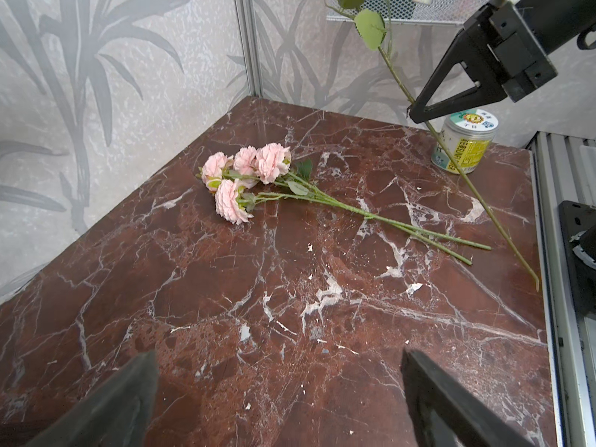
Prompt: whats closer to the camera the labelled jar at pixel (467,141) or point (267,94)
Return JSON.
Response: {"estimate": "labelled jar at pixel (467,141)"}

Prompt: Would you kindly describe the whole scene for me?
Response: A bunch of pink artificial-looking flowers with green stems lies on a reddish-brown marbled surface with white veins. At the upper right, a black robotic gripper is next to another long green stem, with a small yellow-labelled container behind it. Pale walls with a grey leaf pattern stand behind the surface, and a metal rail runs along the right side.

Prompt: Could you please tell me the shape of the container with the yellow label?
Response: It is cylindrical, with a round top.

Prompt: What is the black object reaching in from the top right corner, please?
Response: A robotic arm's gripper

